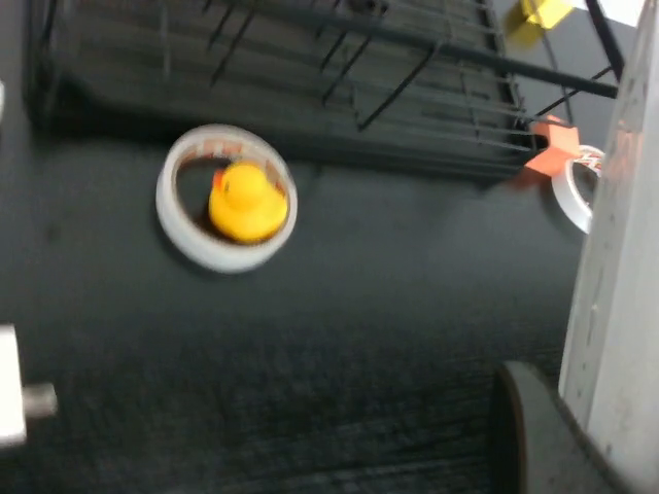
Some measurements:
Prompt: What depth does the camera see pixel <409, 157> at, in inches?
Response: 20.3 inches

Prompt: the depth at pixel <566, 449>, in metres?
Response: 0.081 metres

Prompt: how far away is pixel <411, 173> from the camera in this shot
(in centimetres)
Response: 52.8 centimetres

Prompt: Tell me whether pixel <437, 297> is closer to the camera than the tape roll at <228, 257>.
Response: Nope

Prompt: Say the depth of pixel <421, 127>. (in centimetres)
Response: 54.6 centimetres

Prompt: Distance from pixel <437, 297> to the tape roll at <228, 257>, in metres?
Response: 0.172 metres

